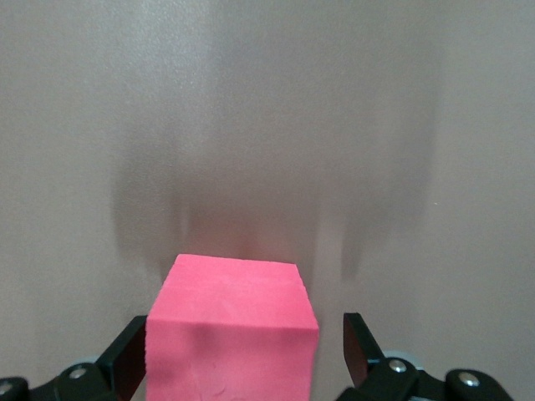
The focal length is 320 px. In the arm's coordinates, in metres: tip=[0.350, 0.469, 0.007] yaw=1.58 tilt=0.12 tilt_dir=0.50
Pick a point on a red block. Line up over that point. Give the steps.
Red block: at (234, 334)
Where the gripper would land: (248, 308)
Offset right in the image ≈ -0.004 m
Offset up in the image ≈ 0.027 m (measured parallel to the ground, though from here the point appears below the landing spot)
Image right, in the arm's axes = (cos(yaw), sin(yaw)) = (cos(1.58), sin(1.58)) = (-0.009, 1.000)
Image up, in the arm's axes = (-sin(yaw), cos(yaw)) = (-1.000, -0.009)
Move = offset right × image right + offset up × image up = -0.004 × (-0.009, 1.000) + 0.027 × (-1.000, -0.009) = (-0.027, -0.004) m
Goal = tip + move = (0.350, 0.469) + (-0.027, -0.004) = (0.323, 0.465) m
Distance to move = √((-0.027)² + (-0.004)²) = 0.027 m
Lined up before the move (within 0.02 m)? 0.027 ≥ 0.02, so no
